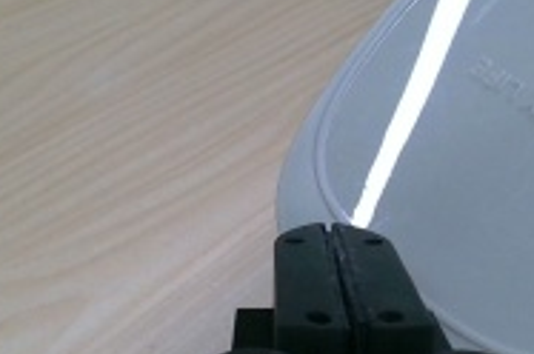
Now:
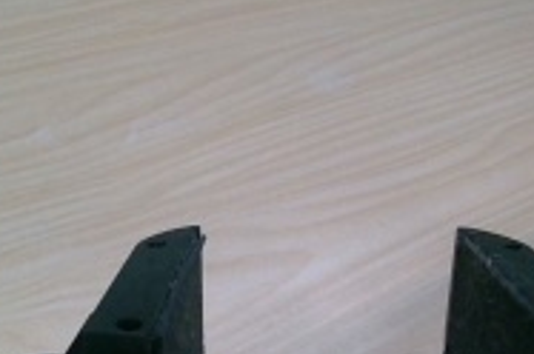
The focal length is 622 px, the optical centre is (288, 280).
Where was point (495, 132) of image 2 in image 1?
[295, 107]
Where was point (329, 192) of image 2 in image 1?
[107, 218]
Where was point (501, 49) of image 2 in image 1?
[301, 6]
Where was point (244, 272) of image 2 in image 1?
[9, 337]
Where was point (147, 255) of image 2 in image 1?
on the gripper
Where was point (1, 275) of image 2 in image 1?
out of view
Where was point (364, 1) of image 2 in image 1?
out of view
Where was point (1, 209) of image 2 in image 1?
out of view
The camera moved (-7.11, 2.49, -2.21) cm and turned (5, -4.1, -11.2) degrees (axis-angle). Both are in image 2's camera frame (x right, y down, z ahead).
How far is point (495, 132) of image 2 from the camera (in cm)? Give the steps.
Same point in image 1: (295, 107)
Lens distortion: small
With the camera's turn undone = (295, 107) rotated by (-5, 4.1, 11.2) degrees = (367, 172)
Shift in x = 367 - 495 = -128 px
Pixels from centre = 367 - 288 = 79 px
Depth = (focal length * move right - pixels from centre * move ahead) / shift = (622 * (-7.11) - 79 * (-2.21)) / (-128) = (-4422.42 - (-174.59)) / (-128) = -4247.83 / (-128) = 33.2 cm
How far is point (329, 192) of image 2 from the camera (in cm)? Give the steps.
Same point in image 1: (107, 218)
Lens distortion: small
With the camera's turn undone = (107, 218) rotated by (-5, 4.1, 11.2) degrees = (165, 244)
Shift in x = 165 - 329 = -164 px
Pixels from centre = 165 - 288 = -123 px
Depth = (focal length * move right - pixels from centre * move ahead) / shift = (622 * (-7.11) - (-123) * (-2.21)) / (-164) = (-4422.42 - 271.83) / (-164) = -4694.25 / (-164) = 28.6 cm
